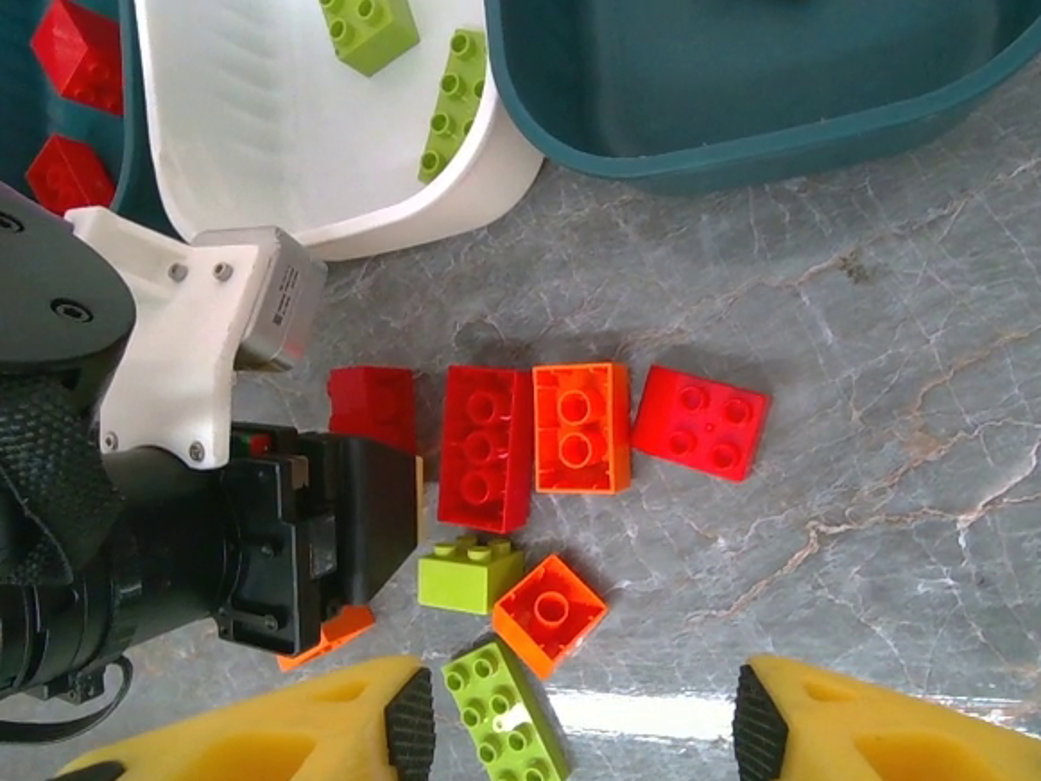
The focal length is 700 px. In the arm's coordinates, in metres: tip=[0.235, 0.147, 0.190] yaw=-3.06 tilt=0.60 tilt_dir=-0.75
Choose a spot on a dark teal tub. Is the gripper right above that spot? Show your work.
Dark teal tub: pixel (674, 97)
Spot straight below the gripper: (786, 513)
Gap right in the picture ~ -0.041 m
Gap up in the picture ~ 0.154 m
Picture right, in the arm's axes = (cos(yaw), sin(yaw)) = (cos(-3.06), sin(-3.06)) = (-0.997, -0.082)
Picture up, in the arm's axes = (-sin(yaw), cos(yaw)) = (0.082, -0.997)
Move = gap right * picture right + gap up * picture up = -0.041 * (-0.997, -0.082) + 0.154 * (0.082, -0.997) = (0.054, -0.150) m
Goal = tip + move = (0.235, 0.147) + (0.054, -0.150) = (0.289, -0.003) m
Distance to move = sqrt(0.054**2 + (-0.150)**2) = 0.159 m
Lined up (within 0.02 m)? 0.159 >= 0.02, so no
